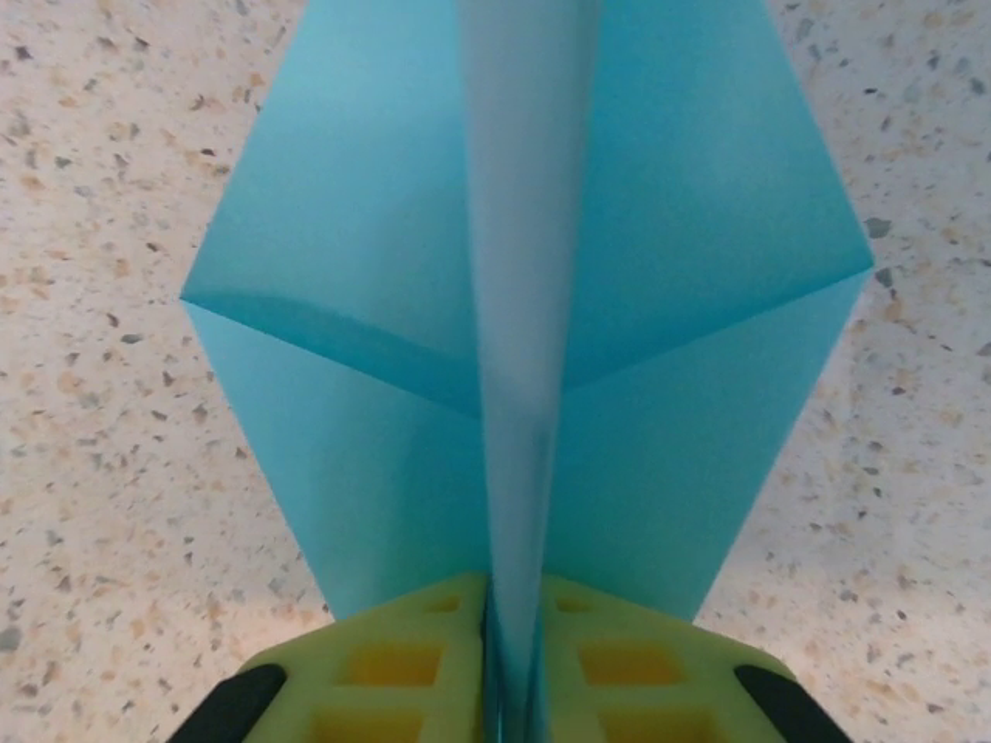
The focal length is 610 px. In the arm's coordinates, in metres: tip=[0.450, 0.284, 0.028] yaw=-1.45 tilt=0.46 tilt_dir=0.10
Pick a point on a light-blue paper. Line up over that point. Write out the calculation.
Light-blue paper: at (720, 259)
Going straight down, the gripper lands at: (506, 602)
Error right in the image ≈ 0.028 m
Error up in the image ≈ 0.050 m
Image right, in the arm's axes = (cos(yaw), sin(yaw)) = (cos(-1.45), sin(-1.45)) = (0.121, -0.993)
Image up, in the arm's axes = (-sin(yaw), cos(yaw)) = (0.993, 0.121)
Move = error right × image right + error up × image up = 0.028 × (0.121, -0.993) + 0.050 × (0.993, 0.121) = (0.053, -0.022) m
Target = tip + move = (0.450, 0.284) + (0.053, -0.022) = (0.503, 0.262) m
Length of the move = √(0.053² + (-0.022)²) = 0.057 m
Lined up before moving (within 0.02 m)? 0.057 ≥ 0.02, so no
